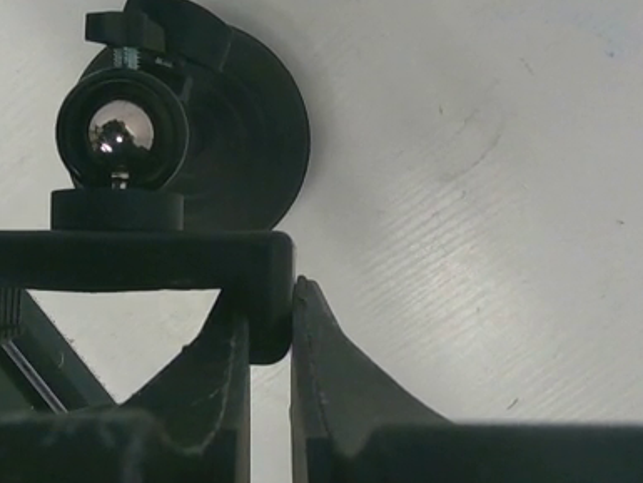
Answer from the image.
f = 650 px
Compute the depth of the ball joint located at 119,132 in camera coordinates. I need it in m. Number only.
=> 0.131
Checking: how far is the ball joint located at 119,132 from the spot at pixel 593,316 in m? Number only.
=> 0.263
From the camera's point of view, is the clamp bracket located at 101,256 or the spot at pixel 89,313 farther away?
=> spot at pixel 89,313
